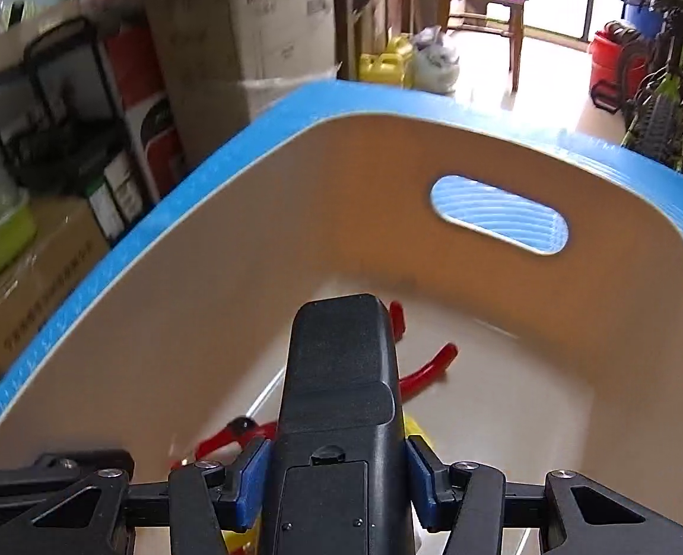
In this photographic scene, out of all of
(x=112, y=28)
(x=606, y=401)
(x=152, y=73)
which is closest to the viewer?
(x=606, y=401)

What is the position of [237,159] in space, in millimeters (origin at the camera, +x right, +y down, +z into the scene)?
(-106, -123, 438)

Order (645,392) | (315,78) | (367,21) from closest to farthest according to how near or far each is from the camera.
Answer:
(645,392) → (315,78) → (367,21)

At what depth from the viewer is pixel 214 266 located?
0.647ft

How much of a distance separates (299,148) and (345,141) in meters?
0.031

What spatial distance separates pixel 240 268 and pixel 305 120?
0.330 metres

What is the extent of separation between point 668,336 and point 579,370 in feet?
0.300

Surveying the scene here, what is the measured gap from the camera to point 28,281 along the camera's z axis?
715 mm

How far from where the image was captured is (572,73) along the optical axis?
6.241 feet

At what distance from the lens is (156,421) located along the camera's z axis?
187 mm

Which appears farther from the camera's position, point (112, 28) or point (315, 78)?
point (315, 78)

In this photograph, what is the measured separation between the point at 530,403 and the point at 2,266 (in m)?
0.910

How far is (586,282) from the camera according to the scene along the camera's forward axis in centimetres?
22.1

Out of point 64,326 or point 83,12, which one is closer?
point 64,326

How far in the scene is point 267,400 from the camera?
0.786ft

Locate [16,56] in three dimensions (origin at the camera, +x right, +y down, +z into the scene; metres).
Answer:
(-0.612, -0.460, 0.607)

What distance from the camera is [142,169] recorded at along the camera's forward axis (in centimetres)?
101.9

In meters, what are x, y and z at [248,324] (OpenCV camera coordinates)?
(-0.050, 0.024, 0.234)

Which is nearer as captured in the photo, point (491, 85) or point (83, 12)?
point (83, 12)

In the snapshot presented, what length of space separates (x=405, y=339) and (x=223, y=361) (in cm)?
11.0

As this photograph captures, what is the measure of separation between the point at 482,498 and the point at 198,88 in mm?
1012

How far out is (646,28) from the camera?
1.322 meters

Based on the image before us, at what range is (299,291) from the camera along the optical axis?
27.1 centimetres
